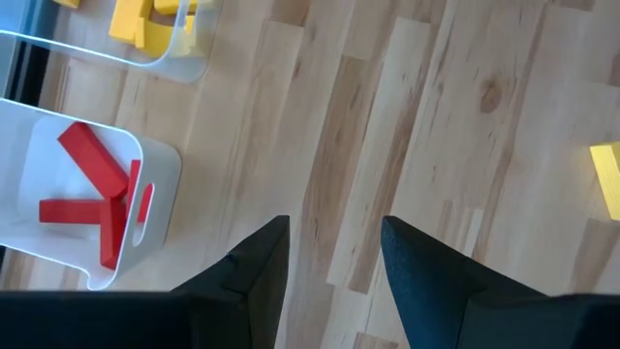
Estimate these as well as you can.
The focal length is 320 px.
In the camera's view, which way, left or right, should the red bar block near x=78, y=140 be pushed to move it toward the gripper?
right
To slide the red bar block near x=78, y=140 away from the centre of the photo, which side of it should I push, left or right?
right
